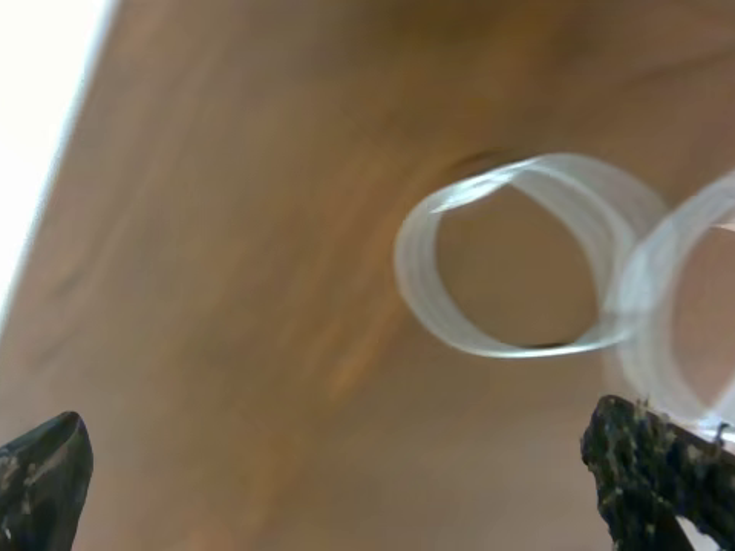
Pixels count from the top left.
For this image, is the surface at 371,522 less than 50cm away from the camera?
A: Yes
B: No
A
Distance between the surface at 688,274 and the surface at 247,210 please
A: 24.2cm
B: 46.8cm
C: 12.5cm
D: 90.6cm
A
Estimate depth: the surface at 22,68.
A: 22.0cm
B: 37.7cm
B
